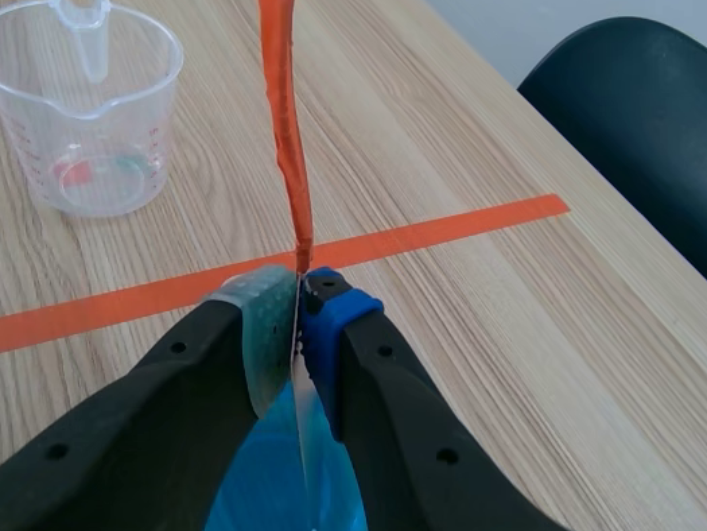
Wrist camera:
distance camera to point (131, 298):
27.4cm.
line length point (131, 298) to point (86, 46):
14.7cm.
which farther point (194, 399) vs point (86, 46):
Point (86, 46).
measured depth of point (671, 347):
34.1cm.
